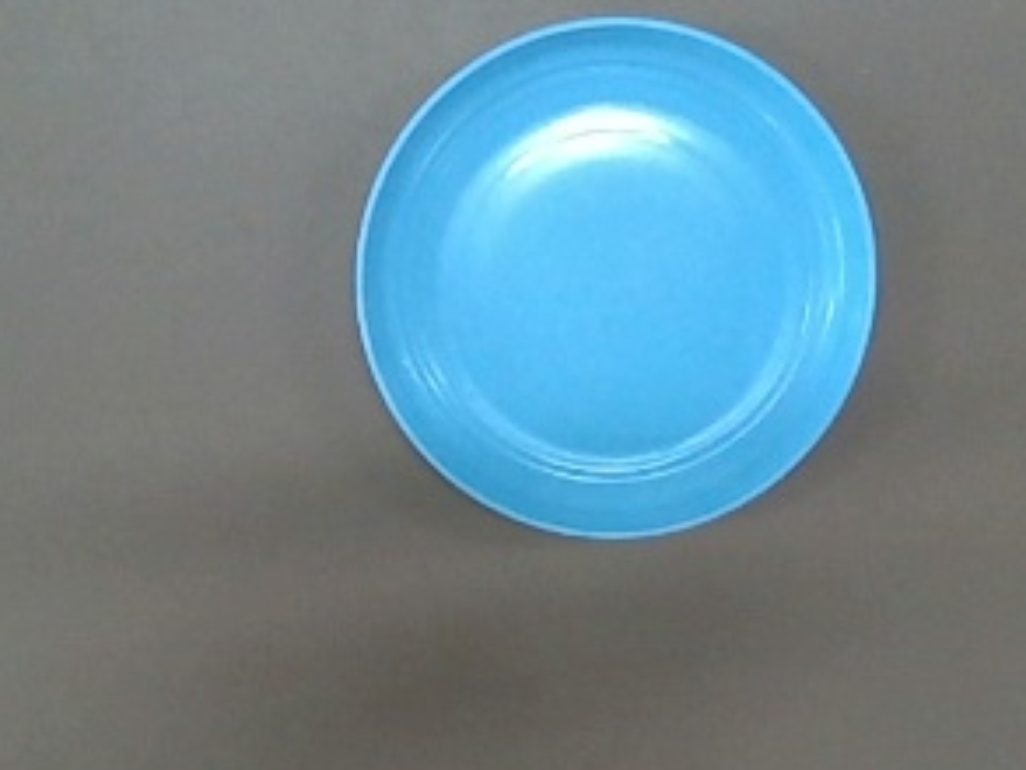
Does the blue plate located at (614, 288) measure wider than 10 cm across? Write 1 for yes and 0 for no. 1
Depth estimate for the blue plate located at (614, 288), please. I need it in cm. 53.4 cm.
